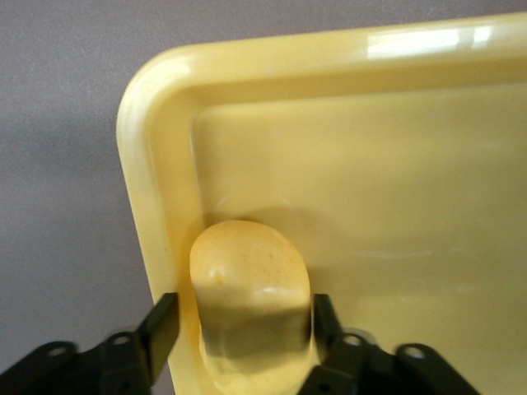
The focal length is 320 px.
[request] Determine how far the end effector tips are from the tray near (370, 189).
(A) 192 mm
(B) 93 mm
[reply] (B) 93 mm
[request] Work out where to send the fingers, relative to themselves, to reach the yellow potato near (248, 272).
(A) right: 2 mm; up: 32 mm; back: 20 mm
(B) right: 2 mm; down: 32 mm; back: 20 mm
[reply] (A) right: 2 mm; up: 32 mm; back: 20 mm
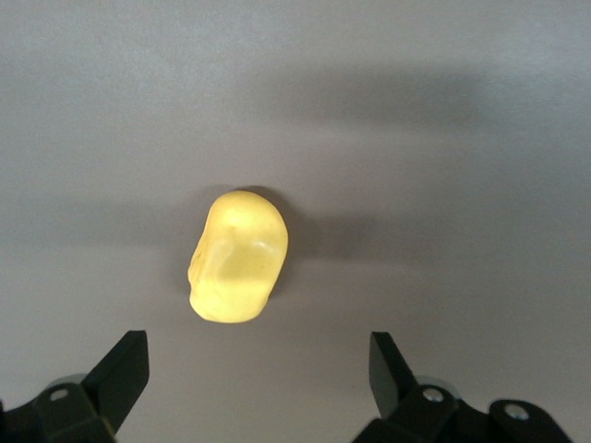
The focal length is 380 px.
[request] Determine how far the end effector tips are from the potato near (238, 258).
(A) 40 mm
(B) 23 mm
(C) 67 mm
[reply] (C) 67 mm
